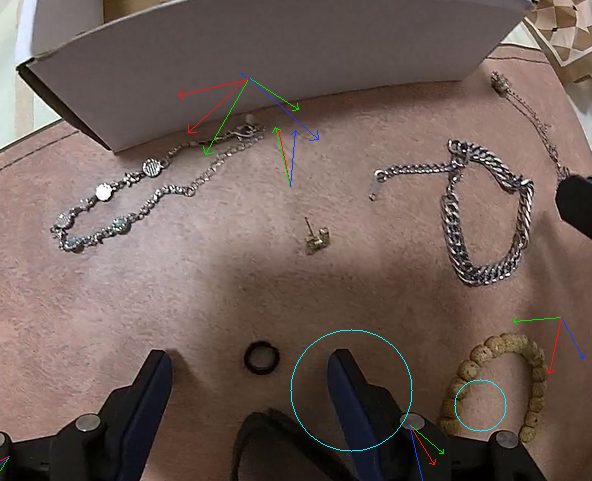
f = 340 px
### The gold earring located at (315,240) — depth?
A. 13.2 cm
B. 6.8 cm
A.

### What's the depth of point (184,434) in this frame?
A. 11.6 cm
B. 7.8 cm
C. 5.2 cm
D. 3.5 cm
A.

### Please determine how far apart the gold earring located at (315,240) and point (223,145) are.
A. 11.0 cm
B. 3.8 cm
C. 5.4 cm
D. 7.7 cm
C.

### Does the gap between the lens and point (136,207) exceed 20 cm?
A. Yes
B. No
B.

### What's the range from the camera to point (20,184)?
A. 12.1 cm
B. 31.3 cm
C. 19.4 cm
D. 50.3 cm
A.

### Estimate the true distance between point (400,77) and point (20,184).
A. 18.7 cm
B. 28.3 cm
A.

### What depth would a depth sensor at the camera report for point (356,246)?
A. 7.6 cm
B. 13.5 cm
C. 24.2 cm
B.

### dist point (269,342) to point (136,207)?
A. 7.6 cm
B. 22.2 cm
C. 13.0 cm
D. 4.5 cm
A.

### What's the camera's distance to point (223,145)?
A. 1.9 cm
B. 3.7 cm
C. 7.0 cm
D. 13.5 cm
D.

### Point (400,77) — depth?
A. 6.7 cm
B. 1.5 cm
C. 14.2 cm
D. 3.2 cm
C.

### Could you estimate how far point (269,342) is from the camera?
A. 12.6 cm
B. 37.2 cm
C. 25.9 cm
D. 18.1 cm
A.

